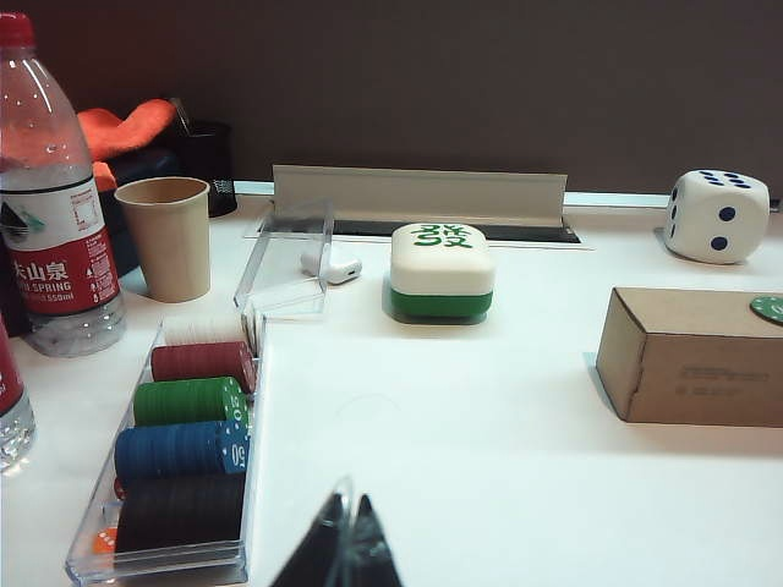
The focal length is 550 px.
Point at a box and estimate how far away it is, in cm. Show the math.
Pixel: (686, 355)
Edge pixels: (688, 422), (693, 290)
Span in the image = √((693 − 688)² + (422 − 290)²) = 132 px
Actual span ≈ 8.9 cm
Depth = focal length × actual span / span in the image = 550 × 8.9 / 132 = 37.1 cm
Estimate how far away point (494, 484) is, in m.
0.313
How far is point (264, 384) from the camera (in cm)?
38.8
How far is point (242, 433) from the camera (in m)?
0.302
